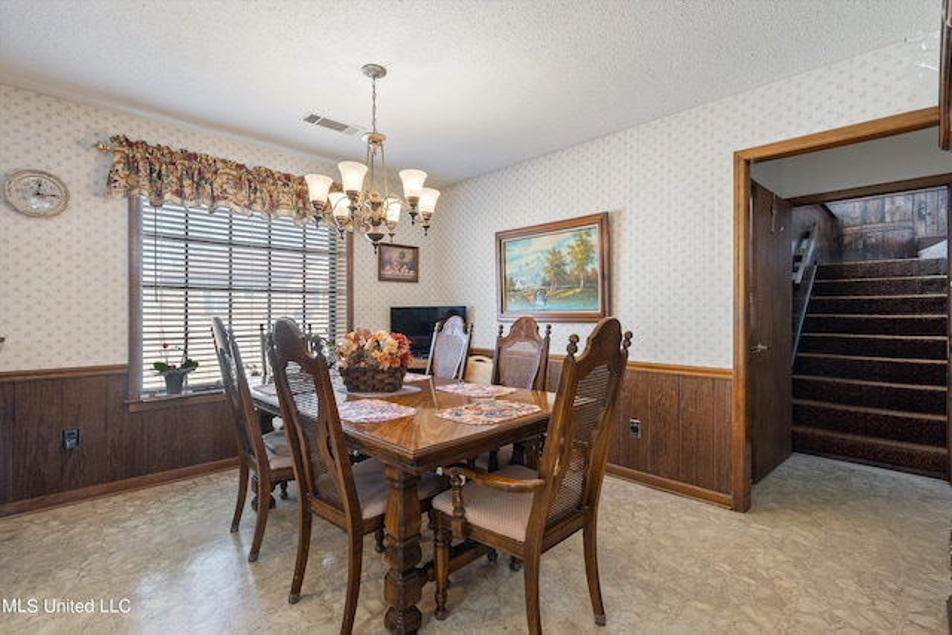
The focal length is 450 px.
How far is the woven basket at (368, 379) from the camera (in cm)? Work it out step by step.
Edge pixels: (340, 375), (405, 375)
Physical size ≈ 35.4 cm
Size in pixels = 405 - 340 = 65 px
Depth = focal length × physical size / size in pixels = 450 × 35.4 / 65 = 245.1 cm
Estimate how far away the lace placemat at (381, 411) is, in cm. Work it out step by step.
Edge pixels: (338, 411), (416, 411)
Physical size ≈ 35.6 cm
Size in pixels = 416 - 338 = 78 px
Depth = focal length × physical size / size in pixels = 450 × 35.6 / 78 = 205.4 cm
